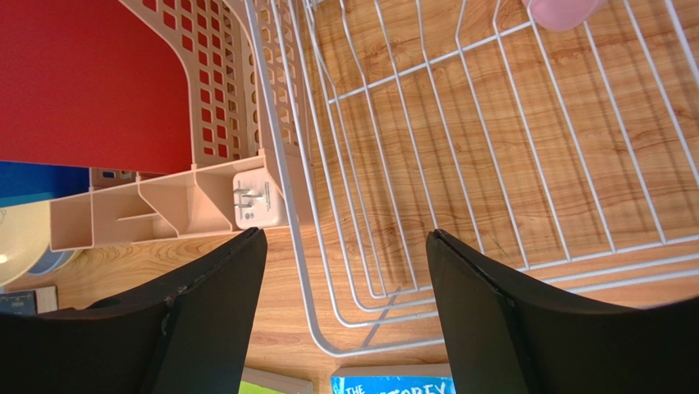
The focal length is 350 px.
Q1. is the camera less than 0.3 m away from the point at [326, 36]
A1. No

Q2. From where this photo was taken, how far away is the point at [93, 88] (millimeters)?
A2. Close to 282 mm.

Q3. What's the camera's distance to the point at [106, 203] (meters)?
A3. Depth: 0.407 m.

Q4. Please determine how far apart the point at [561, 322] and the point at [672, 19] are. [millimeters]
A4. Straight line: 338 mm.

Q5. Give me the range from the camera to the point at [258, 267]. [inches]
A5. 5.5 in or so.

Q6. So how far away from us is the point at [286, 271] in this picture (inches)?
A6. It's about 15.5 in away.

